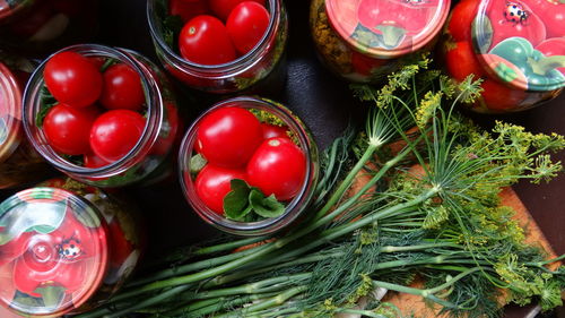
The cherry tomato at pixel [228, 136] width in cm? Round it. Number only. -> 4
Tell me if the glass jar at pixel [146, 144] would slide into a 20 centimetres opening without touching the sides. Write 1 for yes and 0 for no. -> 1
To grasp the glass jar rim at pixel [294, 202], what opening width is needed in cm? Round it. Number only. -> 8
